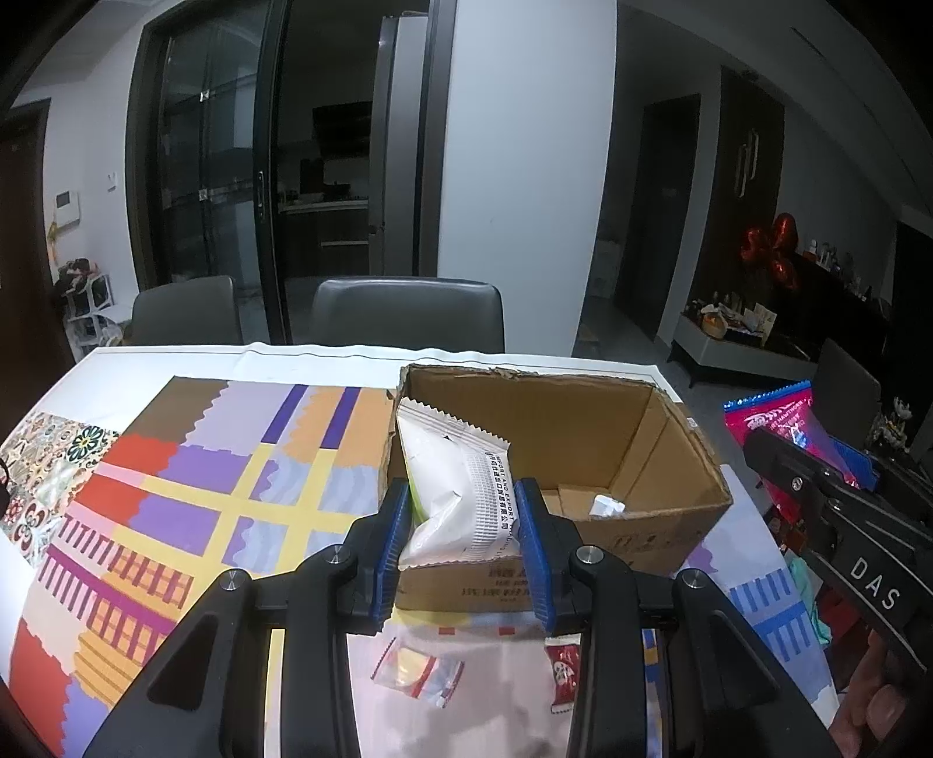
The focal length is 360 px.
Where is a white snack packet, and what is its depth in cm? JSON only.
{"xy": [452, 489], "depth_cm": 10.1}
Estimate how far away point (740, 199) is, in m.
1.54
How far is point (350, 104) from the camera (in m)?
2.28
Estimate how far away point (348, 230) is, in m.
2.88
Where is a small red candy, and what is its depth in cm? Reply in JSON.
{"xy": [565, 671], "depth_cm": 20.4}
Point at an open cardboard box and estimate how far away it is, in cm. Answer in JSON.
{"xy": [589, 419], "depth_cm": 31.6}
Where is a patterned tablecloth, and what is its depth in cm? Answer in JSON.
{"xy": [192, 467], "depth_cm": 35.3}
